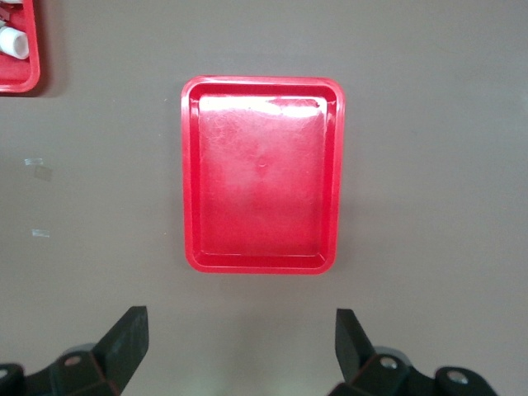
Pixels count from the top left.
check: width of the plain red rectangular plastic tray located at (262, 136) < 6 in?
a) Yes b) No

b)

